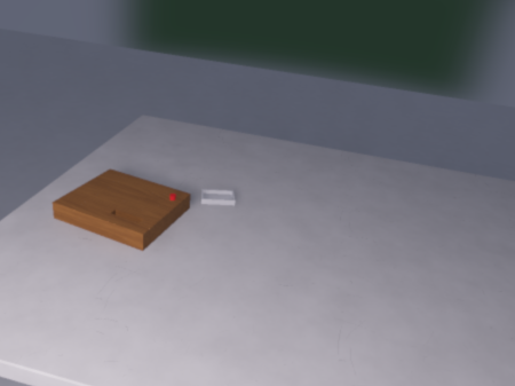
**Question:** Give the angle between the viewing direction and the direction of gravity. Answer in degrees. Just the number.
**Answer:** 62

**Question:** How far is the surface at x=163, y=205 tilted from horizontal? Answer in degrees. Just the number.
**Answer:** 0

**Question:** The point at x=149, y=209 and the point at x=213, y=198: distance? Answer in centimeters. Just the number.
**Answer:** 16.5

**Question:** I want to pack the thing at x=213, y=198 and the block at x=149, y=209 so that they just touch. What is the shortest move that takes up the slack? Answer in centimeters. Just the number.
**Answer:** 3.1

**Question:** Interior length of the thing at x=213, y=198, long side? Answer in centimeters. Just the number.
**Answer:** 6.2

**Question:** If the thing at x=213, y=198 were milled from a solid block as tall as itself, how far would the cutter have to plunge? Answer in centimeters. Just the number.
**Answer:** 0.8

